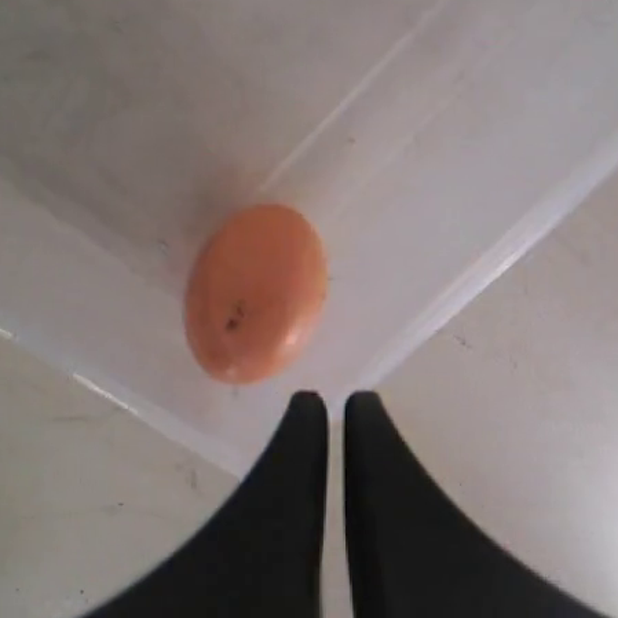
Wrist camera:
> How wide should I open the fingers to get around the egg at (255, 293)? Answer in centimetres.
4.1 cm
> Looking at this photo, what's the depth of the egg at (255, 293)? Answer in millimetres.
197 mm
